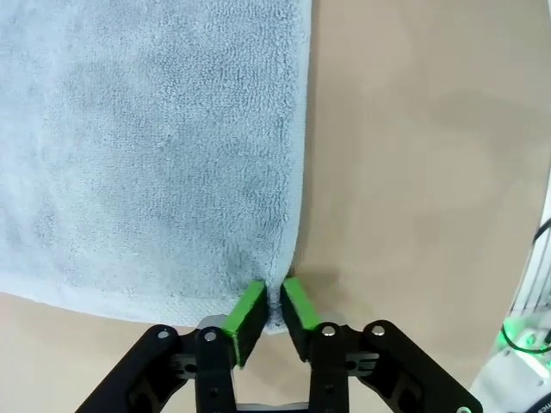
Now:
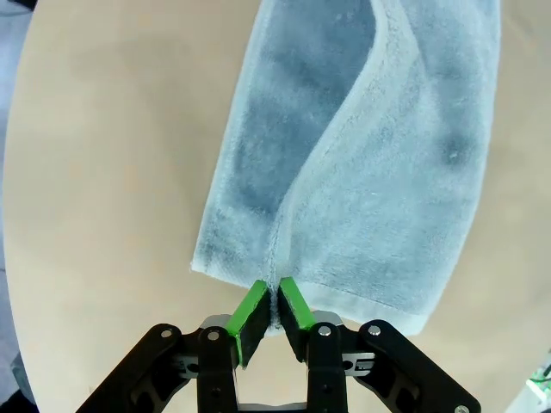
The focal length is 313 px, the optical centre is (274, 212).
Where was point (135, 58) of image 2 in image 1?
out of view
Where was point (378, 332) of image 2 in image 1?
on the gripper
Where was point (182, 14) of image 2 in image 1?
out of view
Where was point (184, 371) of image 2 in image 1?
on the gripper
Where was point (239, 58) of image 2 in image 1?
out of view
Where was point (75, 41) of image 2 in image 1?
out of view
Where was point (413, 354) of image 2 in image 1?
on the gripper
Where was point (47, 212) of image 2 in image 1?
out of view
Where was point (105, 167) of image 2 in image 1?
out of view
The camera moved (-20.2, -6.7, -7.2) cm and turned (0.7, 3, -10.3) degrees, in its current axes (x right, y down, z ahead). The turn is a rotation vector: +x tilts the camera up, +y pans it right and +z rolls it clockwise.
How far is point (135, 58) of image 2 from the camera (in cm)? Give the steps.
Same point in image 1: out of view, so can't triangulate
Depth by eye ≈ 16.8 cm
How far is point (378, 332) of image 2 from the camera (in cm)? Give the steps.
Same point in image 1: it moves with the camera, so can't triangulate
Depth by eye ≈ 10.5 cm
